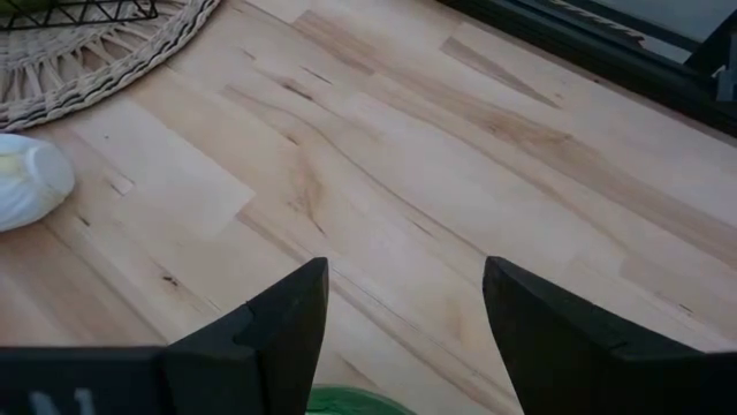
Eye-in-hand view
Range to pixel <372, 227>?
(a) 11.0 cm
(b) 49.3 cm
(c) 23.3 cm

(c)

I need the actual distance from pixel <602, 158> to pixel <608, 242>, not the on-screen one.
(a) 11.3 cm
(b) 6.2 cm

(b)

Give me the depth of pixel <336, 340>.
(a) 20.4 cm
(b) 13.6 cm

(a)

